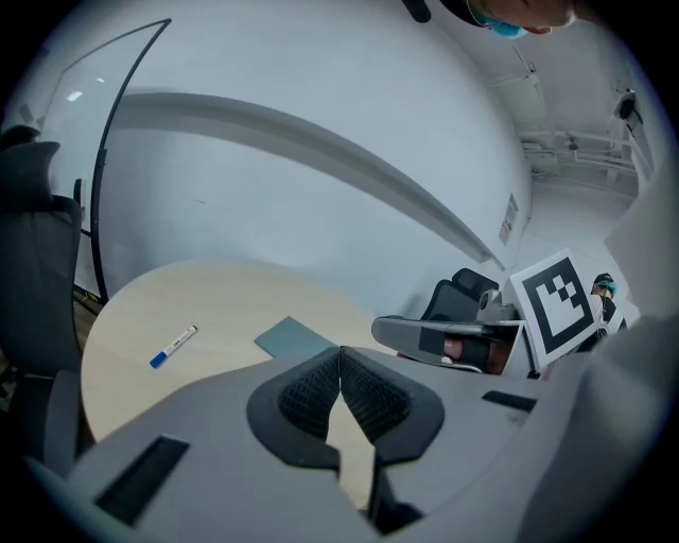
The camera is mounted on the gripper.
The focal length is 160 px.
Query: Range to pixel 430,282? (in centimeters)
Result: About 141.6 cm.
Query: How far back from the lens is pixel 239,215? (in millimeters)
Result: About 777 mm.
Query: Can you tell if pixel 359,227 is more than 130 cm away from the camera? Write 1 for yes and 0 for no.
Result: 0
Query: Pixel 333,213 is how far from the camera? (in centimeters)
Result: About 92.9 cm.
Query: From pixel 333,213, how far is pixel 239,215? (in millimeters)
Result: About 539 mm.
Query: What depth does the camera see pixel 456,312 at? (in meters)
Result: About 1.041 m.
